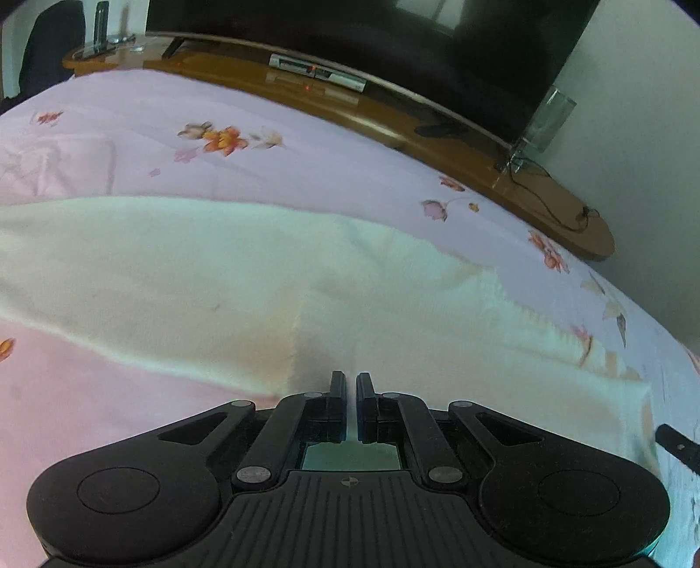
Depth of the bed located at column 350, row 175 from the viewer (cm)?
30.2 cm
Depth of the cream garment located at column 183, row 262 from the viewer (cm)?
18.6 cm
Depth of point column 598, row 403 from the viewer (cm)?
23.0 cm
